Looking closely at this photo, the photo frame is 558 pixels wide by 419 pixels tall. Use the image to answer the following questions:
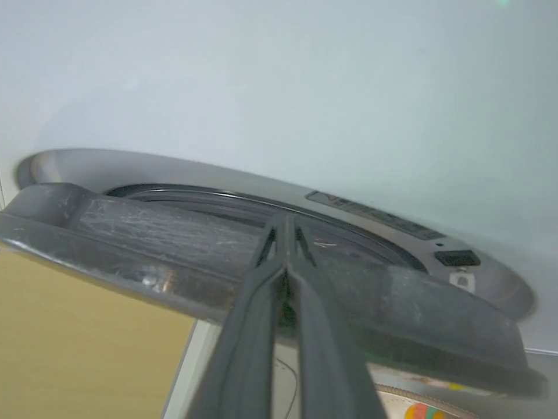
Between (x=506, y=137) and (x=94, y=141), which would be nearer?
(x=506, y=137)

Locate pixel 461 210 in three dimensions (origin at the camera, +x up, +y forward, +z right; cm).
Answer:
(0.0, 10.9, 7.1)

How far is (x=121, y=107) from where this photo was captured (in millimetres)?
104

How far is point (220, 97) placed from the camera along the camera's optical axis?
8.8cm

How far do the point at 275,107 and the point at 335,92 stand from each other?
0.02 meters

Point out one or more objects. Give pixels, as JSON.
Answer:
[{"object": "door", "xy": [142, 233]}]

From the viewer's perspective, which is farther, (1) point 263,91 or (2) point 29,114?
(2) point 29,114

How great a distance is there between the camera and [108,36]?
7.7 centimetres

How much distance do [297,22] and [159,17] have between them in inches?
1.38

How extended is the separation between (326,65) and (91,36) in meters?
0.07

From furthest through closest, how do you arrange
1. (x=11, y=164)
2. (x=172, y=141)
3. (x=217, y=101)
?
1. (x=11, y=164)
2. (x=172, y=141)
3. (x=217, y=101)

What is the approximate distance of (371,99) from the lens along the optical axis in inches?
2.95

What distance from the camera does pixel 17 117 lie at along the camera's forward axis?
0.420ft

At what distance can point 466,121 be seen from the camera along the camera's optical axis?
0.07m

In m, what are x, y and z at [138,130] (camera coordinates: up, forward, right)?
(0.032, 0.115, -0.057)

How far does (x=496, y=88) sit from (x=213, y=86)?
7.3cm

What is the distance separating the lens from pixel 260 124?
0.307 ft

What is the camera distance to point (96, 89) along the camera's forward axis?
0.10 m
